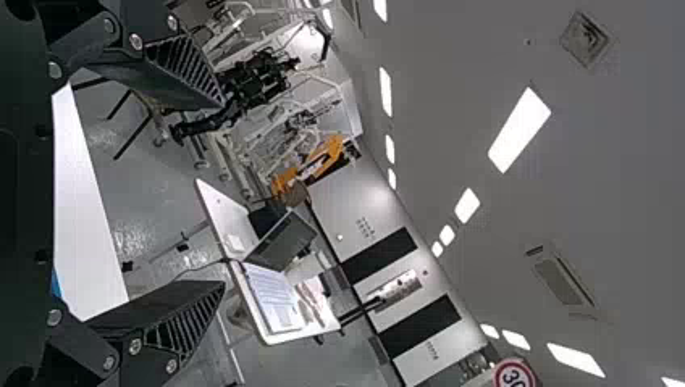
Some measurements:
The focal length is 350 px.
[INFO] pixel <364, 249> depth beyond pixel <104, 253>: 7.9 m.
[INFO] pixel <354, 42> z-depth: 6.0 m.
[INFO] camera range to pixel <441, 113>: 4.4 m.
[INFO] distance between pixel <354, 42> and pixel <630, 107>: 4.8 m.
[INFO] z offset pixel <488, 247> from pixel <606, 276>: 2.3 m.
